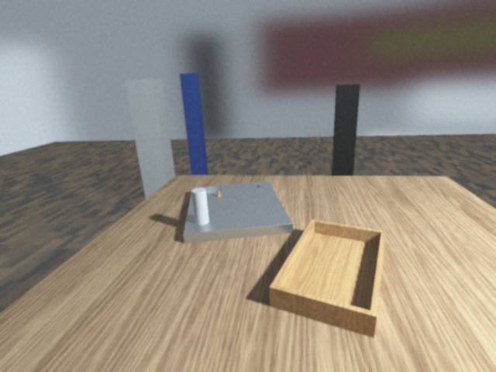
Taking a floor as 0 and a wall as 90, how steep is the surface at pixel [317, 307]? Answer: 90 degrees
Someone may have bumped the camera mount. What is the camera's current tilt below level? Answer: 20 degrees
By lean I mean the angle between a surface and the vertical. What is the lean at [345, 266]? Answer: 90 degrees
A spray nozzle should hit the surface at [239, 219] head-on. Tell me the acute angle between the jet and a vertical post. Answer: 0 degrees
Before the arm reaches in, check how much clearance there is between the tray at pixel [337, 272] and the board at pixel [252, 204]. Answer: 0.023 m
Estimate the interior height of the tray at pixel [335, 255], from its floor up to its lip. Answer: 0.016 m
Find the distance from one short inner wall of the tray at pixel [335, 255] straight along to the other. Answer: 0.132 m
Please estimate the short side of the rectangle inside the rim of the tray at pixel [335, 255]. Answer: 0.077 m
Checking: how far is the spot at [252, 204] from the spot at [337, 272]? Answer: 0.183 m
